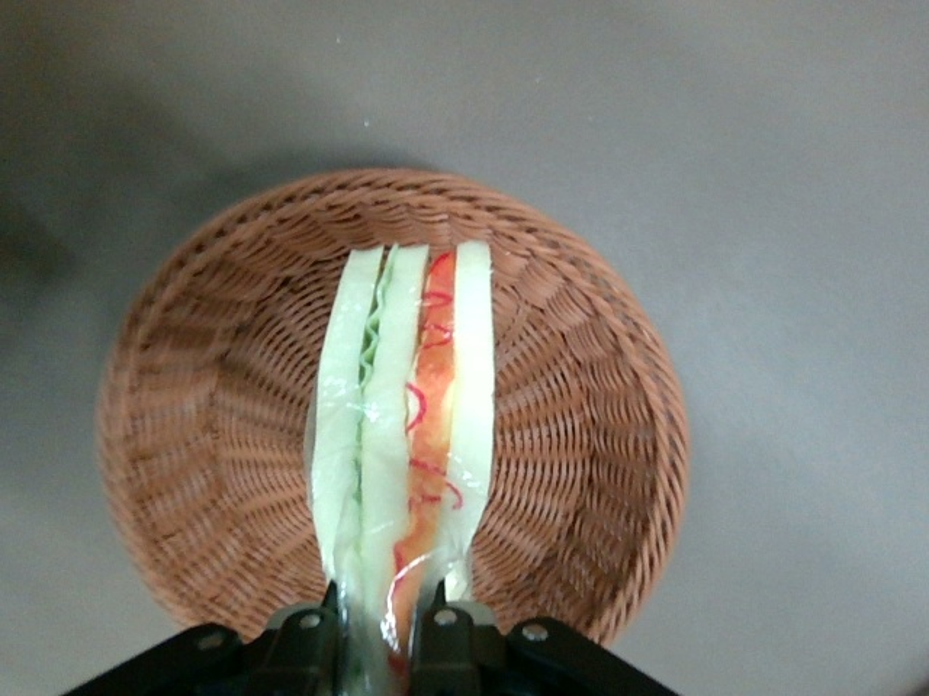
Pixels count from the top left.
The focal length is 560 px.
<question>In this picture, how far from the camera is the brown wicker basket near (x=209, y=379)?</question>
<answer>31.2 centimetres</answer>
